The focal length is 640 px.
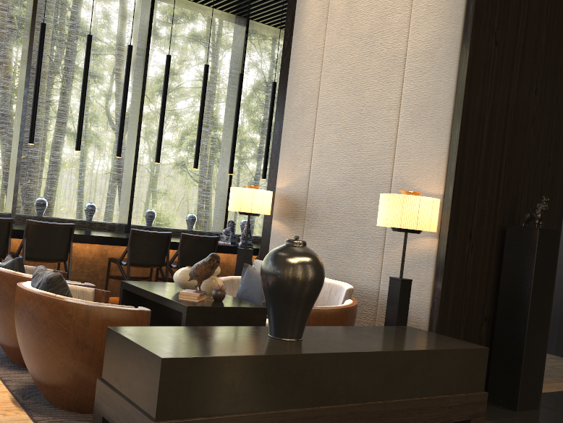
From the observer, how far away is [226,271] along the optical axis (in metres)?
8.03

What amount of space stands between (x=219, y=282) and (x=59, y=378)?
1312 millimetres

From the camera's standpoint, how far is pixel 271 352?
8.83ft

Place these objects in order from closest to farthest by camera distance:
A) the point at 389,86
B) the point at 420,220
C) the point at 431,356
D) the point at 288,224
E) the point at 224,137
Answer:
the point at 431,356, the point at 420,220, the point at 389,86, the point at 288,224, the point at 224,137

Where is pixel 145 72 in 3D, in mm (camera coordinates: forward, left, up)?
(8526, 1822, 1859)

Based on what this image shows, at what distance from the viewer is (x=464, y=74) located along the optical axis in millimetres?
4204

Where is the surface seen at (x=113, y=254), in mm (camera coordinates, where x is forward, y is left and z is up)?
(7142, 1899, -486)

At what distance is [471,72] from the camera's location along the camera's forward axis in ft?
13.8

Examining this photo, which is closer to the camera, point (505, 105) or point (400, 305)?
point (400, 305)

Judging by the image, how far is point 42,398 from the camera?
3.32m

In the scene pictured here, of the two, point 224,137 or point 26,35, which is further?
point 224,137

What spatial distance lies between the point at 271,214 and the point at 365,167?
4.08 feet

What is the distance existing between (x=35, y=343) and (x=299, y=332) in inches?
51.3

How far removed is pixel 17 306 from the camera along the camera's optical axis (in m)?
3.18

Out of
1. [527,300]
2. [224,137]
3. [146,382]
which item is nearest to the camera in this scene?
[146,382]

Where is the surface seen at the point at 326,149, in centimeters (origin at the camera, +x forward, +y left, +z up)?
(530, -36, 51)

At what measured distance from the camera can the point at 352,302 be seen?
433 cm

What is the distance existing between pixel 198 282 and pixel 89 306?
1.01 metres

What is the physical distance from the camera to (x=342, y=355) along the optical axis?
113 inches

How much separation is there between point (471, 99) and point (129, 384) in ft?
9.41

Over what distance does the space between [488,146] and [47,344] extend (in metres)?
3.04

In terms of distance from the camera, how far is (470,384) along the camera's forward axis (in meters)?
3.41
